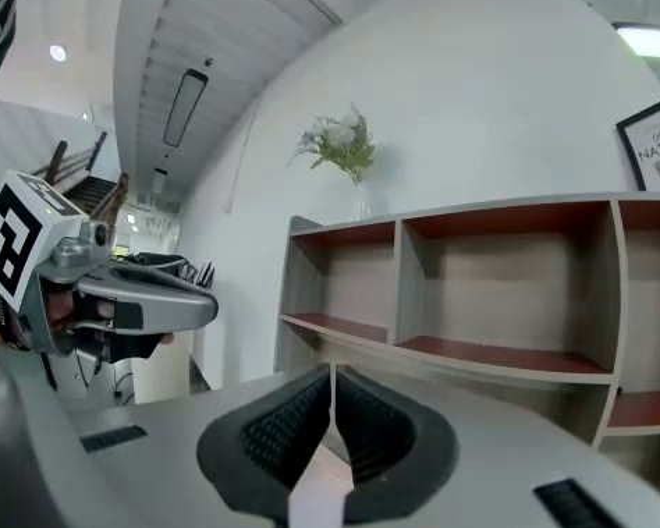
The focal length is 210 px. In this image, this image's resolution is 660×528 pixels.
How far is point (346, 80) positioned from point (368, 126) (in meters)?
0.383

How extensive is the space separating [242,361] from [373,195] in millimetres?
947

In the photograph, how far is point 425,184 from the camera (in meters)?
0.462

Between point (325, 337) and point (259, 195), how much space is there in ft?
2.770

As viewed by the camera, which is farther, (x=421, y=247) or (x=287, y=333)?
(x=287, y=333)

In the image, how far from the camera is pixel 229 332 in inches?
43.08

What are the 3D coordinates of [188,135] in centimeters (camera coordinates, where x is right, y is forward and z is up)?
(-197.2, 232.9, 177.4)

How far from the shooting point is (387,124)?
56.2 centimetres

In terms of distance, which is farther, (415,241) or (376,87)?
(376,87)

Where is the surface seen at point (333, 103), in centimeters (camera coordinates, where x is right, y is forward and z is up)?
(1.3, 77.4, 69.1)

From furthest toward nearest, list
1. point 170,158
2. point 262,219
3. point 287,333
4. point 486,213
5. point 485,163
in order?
1. point 170,158
2. point 262,219
3. point 287,333
4. point 485,163
5. point 486,213

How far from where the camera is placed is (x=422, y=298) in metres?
0.418

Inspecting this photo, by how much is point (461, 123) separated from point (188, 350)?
4.504ft

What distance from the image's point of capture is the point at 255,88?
1678 millimetres

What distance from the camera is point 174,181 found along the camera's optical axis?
3589mm

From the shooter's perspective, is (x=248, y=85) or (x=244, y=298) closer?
(x=244, y=298)

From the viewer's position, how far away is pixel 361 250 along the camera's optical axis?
563 millimetres

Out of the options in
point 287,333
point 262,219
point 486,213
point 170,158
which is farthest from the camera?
point 170,158

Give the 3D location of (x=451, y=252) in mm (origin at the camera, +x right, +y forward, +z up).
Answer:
(254, 401, 23)

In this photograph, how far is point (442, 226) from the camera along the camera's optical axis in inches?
13.82

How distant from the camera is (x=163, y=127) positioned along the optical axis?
209.9cm

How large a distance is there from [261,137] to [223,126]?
1536mm

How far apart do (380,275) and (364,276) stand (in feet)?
0.163
